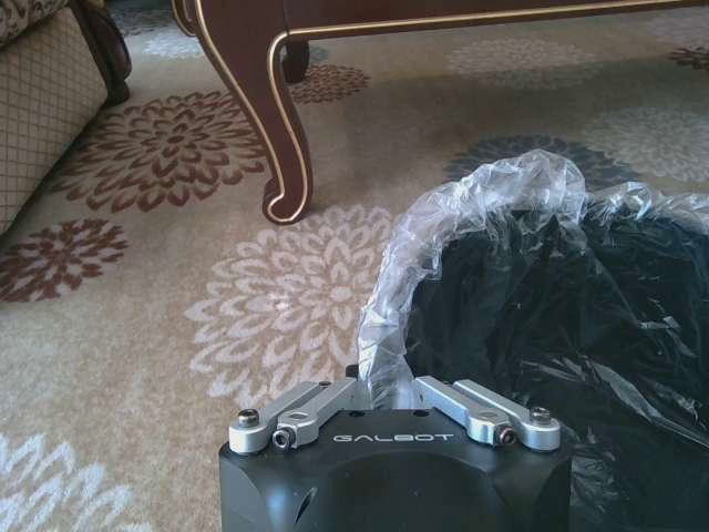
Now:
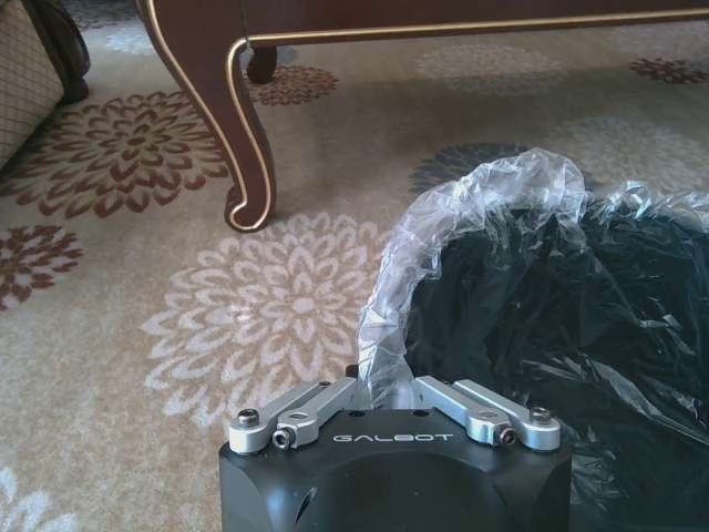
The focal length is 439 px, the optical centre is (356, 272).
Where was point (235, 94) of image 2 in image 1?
[276, 89]
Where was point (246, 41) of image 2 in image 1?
[287, 35]
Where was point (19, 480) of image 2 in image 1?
[77, 453]
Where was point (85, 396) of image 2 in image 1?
[135, 377]
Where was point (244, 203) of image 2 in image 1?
[281, 196]
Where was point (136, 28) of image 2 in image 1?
[172, 33]
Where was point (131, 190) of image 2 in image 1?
[172, 185]
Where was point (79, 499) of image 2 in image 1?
[131, 472]
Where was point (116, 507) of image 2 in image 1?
[167, 480]
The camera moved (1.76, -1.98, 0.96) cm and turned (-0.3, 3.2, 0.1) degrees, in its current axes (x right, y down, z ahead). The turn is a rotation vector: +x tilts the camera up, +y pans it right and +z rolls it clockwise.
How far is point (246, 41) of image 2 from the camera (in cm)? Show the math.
In image 1: (287, 35)
Lens distortion: small
Corrected for the turn = (287, 35) rotated by (0.3, -3.2, -0.1) degrees = (261, 30)
Disparity in x = 261 - 246 = 15 px
Pixels from centre = 261 - 356 = -95 px
Depth = (focal length × move right - pixels from centre × move ahead) / disparity = (439 × 1.76 - (-95) × 0.96) / 15 = (772.64 - (-91.2)) / 15 = 863.84 / 15 = 57.6 cm
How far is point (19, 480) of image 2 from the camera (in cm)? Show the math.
In image 1: (77, 453)
Lens distortion: small
Corrected for the turn = (77, 453) rotated by (0.3, -3.2, -0.1) degrees = (42, 458)
Disparity in x = 42 - 19 = 23 px
Pixels from centre = 42 - 356 = -314 px
Depth = (focal length × move right - pixels from centre × move ahead) / disparity = (439 × 1.76 - (-314) × 0.96) / 23 = (772.64 - (-301.44)) / 23 = 1074.08 / 23 = 46.7 cm
